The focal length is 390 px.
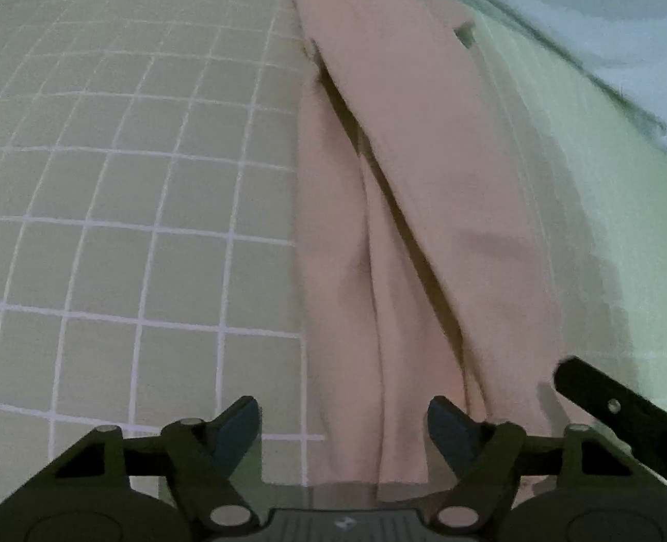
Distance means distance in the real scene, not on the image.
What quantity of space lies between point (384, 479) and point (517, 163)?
0.848ft

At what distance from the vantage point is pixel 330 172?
0.685 feet

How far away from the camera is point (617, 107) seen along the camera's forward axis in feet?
1.596

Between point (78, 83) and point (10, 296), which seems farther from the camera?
point (78, 83)

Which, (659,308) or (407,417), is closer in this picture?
(407,417)

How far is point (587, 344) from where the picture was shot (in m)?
0.239

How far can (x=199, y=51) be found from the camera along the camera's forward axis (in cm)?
22.0

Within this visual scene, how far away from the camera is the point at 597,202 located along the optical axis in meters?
0.316

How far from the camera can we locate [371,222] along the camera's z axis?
19.7 centimetres

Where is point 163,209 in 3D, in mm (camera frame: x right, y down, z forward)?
(-83, -31, 174)

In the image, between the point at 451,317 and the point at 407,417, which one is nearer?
the point at 407,417

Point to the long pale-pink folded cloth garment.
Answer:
(412,227)

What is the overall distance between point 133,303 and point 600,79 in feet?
2.343

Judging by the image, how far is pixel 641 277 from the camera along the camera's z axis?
30.6 cm

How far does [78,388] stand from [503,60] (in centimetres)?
47.8

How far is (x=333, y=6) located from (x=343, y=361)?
292 mm

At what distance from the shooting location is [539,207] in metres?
0.272

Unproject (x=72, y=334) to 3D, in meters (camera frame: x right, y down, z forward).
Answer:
(-0.115, 0.026, 0.139)
